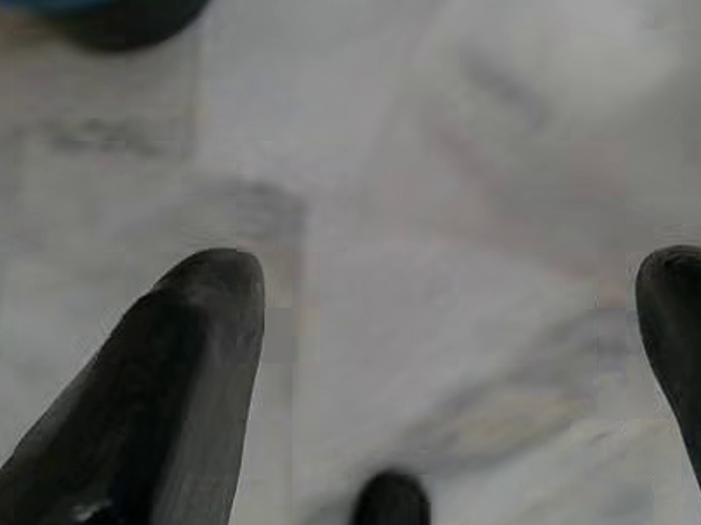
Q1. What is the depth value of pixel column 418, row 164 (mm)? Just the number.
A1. 734

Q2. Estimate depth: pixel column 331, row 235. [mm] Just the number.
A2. 726

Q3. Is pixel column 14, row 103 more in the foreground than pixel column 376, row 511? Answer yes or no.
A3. No

